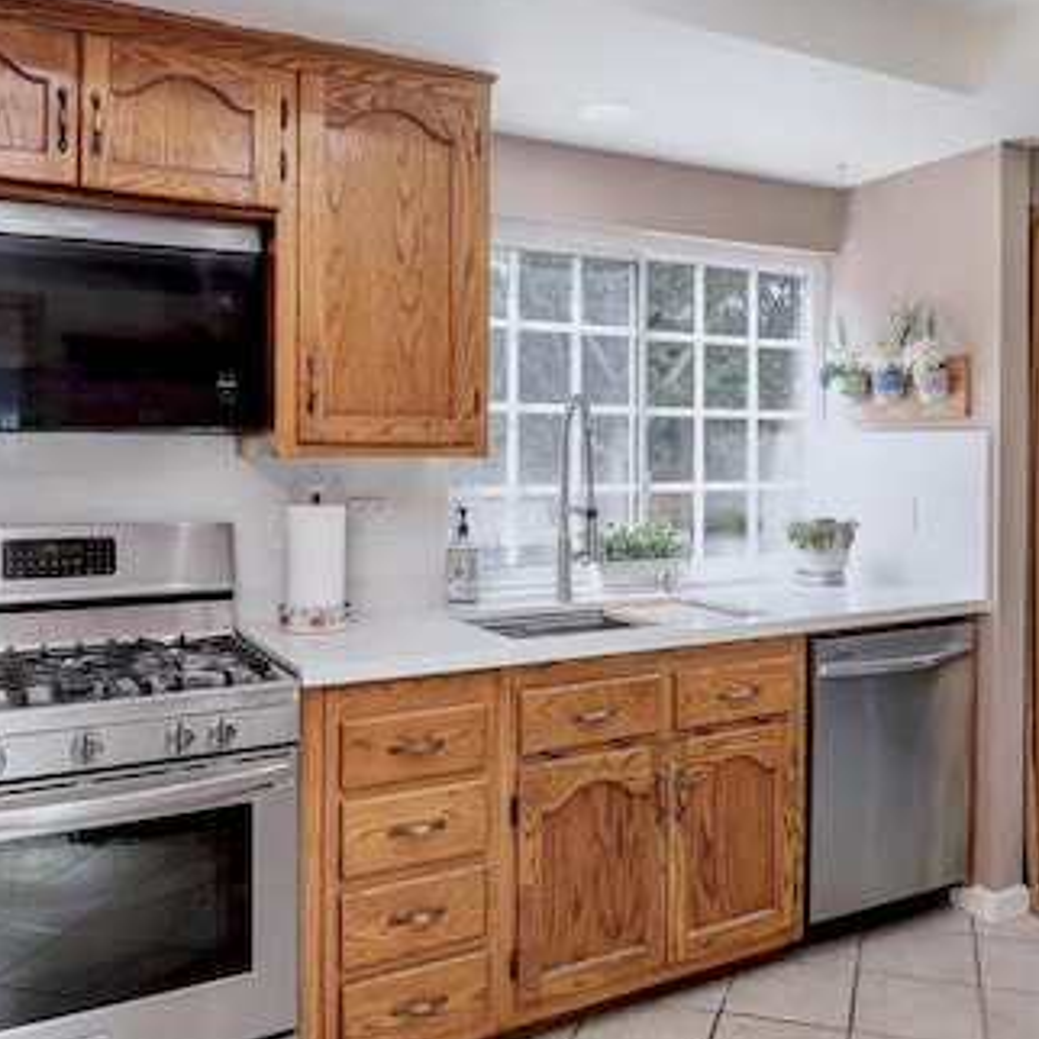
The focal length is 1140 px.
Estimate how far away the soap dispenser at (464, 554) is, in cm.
311.9
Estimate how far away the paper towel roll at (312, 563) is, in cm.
272.7
